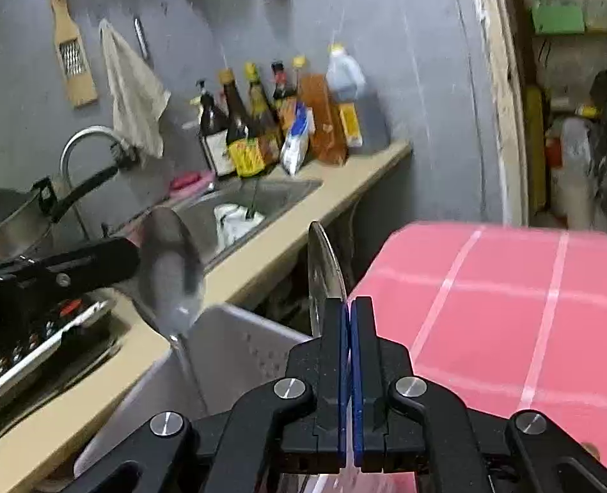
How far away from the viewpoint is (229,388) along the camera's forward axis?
20.1 cm

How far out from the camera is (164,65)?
3.038ft

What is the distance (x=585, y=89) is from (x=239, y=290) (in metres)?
1.942

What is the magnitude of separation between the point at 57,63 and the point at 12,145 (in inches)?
8.36

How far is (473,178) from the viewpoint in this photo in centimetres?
81.6

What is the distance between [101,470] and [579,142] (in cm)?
179.8

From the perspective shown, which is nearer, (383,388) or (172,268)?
(383,388)

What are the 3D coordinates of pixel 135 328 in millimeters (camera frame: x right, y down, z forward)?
(-230, 116, 496)

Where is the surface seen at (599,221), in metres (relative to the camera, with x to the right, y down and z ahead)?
(1.362, -0.083, 1.442)

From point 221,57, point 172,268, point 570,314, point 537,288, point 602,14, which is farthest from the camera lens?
point 602,14

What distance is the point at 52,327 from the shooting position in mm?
429

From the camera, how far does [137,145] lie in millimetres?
851

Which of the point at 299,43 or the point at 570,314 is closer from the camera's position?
the point at 570,314

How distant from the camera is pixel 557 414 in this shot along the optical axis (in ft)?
0.751

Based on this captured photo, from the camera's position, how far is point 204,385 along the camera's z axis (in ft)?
0.613

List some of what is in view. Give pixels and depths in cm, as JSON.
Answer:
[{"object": "white perforated basket", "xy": [241, 347], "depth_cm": 20.0}, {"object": "sauce bottles", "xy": [247, 136], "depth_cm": 88.4}]

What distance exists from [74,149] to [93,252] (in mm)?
816

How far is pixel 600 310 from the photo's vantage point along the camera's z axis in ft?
0.902
